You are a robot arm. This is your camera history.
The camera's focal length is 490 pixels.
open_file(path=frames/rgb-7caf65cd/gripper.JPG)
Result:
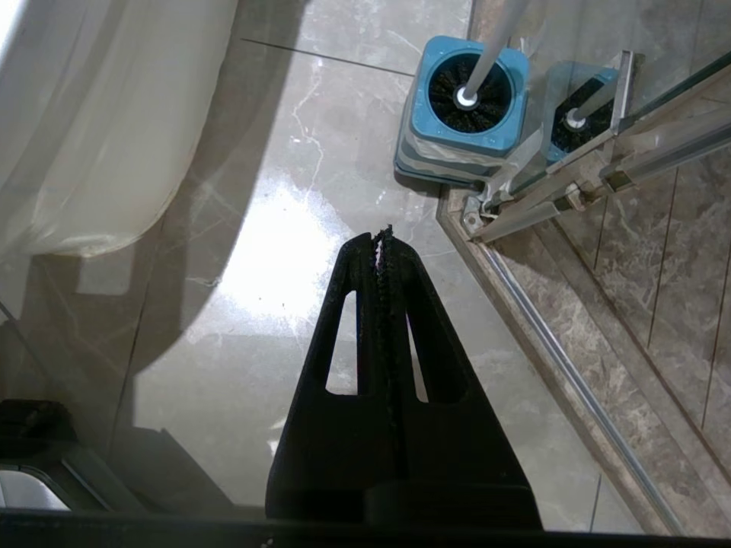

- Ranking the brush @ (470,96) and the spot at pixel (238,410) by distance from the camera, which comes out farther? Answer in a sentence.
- The spot at pixel (238,410) is deeper.
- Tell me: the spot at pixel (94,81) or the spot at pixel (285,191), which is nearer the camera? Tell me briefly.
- Should be the spot at pixel (94,81).
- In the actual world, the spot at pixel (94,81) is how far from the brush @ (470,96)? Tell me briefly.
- 12.4 inches or so.
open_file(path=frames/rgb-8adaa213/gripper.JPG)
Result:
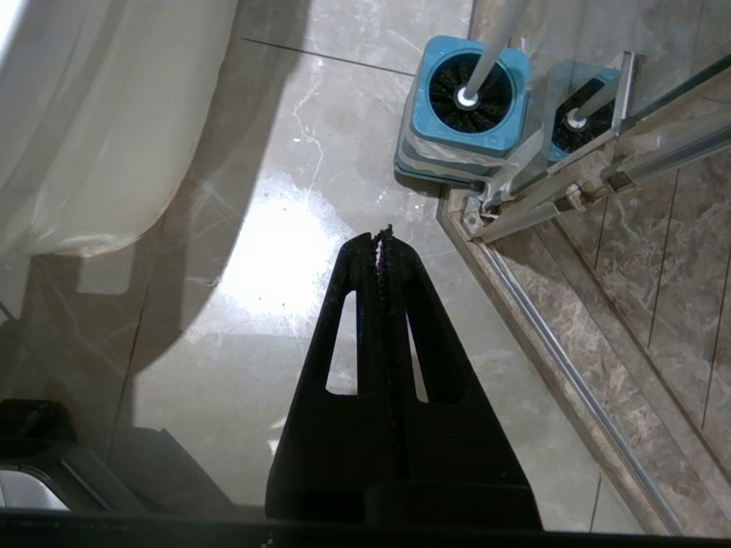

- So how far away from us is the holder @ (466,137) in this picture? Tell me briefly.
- About 17.9 inches from the camera.
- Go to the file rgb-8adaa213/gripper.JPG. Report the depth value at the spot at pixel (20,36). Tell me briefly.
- About 8.1 inches from the camera.
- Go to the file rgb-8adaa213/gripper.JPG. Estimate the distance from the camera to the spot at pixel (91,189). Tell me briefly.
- 16.0 inches.
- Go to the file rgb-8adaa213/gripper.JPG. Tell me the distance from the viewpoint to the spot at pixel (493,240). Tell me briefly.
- Roughly 20.8 inches.
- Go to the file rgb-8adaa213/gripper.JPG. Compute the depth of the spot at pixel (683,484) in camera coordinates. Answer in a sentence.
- Its depth is about 22.2 inches.
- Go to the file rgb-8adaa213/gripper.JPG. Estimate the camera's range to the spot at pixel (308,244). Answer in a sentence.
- I'd say 23.2 inches.
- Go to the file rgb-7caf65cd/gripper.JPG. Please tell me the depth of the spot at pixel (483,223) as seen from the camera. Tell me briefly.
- Maybe 22.1 inches.
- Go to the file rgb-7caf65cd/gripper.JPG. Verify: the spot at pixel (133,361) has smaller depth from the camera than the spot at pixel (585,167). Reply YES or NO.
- NO
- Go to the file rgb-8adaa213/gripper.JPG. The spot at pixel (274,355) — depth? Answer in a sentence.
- The depth is 22.8 inches.
